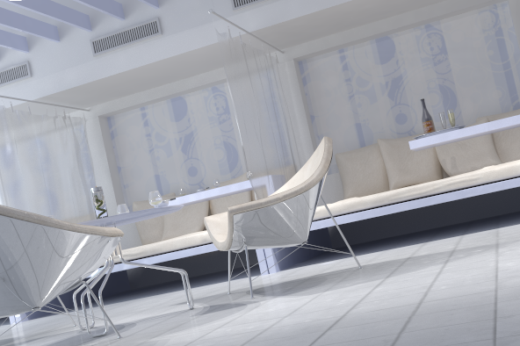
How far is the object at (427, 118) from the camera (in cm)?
620.2
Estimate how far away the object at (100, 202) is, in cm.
402.3
